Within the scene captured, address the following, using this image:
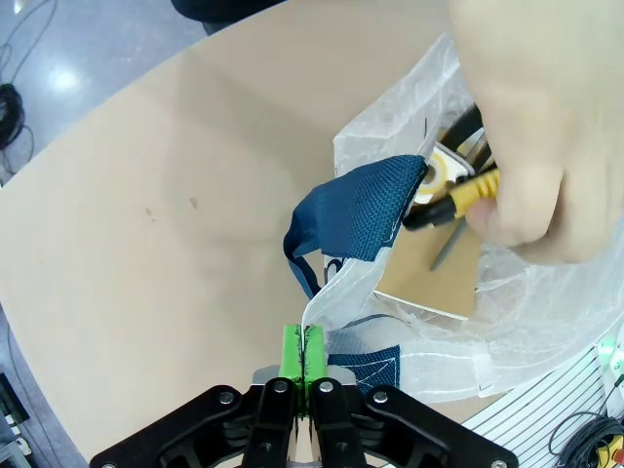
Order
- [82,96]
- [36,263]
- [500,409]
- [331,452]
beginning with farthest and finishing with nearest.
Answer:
[82,96] > [500,409] > [36,263] > [331,452]

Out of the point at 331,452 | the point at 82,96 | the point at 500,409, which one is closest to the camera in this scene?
the point at 331,452

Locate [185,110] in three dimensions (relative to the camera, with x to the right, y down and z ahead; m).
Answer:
(-0.153, -0.156, 0.390)

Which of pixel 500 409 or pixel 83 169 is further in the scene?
pixel 500 409

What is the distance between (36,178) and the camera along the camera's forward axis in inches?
15.31

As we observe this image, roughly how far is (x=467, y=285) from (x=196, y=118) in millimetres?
359

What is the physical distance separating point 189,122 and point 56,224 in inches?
9.17

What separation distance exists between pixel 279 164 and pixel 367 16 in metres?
0.230

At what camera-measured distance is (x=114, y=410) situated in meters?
0.390

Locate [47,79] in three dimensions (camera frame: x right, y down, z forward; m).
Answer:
(-1.303, -0.787, 1.255)

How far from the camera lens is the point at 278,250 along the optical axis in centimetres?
39.0

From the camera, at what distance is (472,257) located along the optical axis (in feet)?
1.119

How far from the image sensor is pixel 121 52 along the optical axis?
4.120ft

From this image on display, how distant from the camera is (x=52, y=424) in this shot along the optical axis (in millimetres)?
1249

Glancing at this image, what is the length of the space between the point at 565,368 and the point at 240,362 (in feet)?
2.013

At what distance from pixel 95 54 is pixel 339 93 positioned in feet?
4.973

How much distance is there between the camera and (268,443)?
0.077 metres

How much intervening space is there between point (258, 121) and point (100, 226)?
0.237 meters

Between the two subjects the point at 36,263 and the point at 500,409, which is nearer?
the point at 36,263

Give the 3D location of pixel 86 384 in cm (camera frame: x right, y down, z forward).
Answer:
(-31.3, 20.1, 39.0)

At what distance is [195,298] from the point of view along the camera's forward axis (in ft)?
1.282

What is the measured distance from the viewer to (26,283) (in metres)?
0.388

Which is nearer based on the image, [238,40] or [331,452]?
[331,452]
